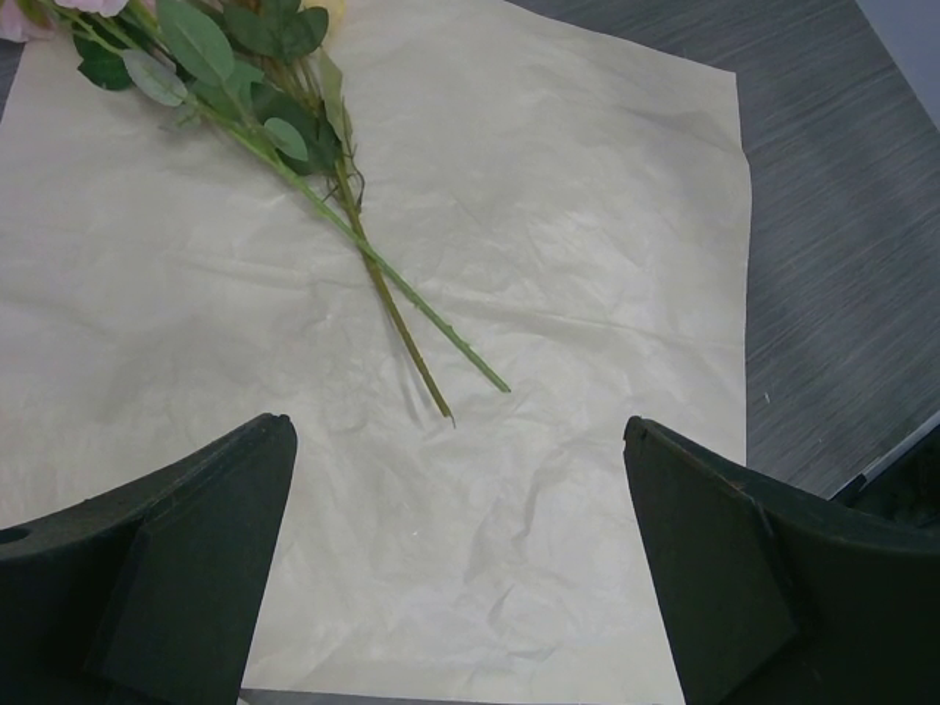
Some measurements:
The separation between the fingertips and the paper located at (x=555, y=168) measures three hundred sixty-two millimetres.
